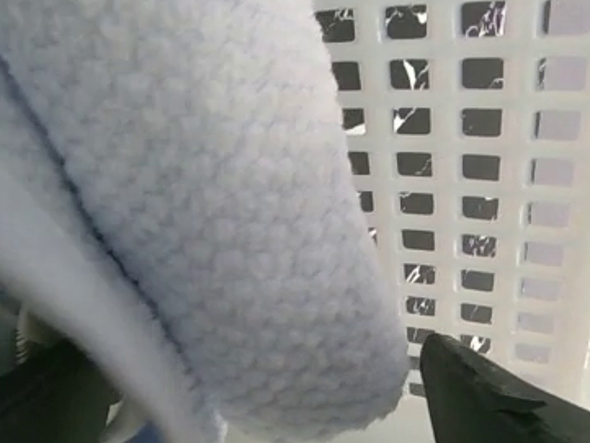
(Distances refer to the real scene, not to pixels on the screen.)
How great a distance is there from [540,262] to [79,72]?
100 mm

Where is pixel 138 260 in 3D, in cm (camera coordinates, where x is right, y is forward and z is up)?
(-2.4, 9.6, -0.6)

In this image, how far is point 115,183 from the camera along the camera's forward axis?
8.8 centimetres

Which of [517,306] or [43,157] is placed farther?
[517,306]

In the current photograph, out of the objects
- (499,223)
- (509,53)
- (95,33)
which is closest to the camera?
(95,33)

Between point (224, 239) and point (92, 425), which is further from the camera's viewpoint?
point (92, 425)

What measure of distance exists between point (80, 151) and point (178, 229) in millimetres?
17

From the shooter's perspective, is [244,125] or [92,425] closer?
[244,125]

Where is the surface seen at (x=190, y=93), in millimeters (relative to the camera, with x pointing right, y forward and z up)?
(-14, 83, 16)

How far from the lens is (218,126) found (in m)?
0.09

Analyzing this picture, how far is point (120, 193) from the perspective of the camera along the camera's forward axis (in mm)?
89

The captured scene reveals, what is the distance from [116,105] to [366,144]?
0.06 m

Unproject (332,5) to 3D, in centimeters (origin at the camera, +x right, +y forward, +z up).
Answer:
(0.7, 11.7, 3.8)

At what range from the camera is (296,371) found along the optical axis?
0.11 m

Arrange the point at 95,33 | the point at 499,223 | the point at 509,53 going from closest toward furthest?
the point at 95,33 < the point at 509,53 < the point at 499,223

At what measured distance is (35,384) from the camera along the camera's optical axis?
4.08 inches

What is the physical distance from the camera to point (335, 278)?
0.10m

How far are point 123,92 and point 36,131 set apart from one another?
1.4 centimetres

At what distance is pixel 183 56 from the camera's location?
0.267 ft

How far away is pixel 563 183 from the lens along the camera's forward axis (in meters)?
0.12

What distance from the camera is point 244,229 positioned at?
0.09 m

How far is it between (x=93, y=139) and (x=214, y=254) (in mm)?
24
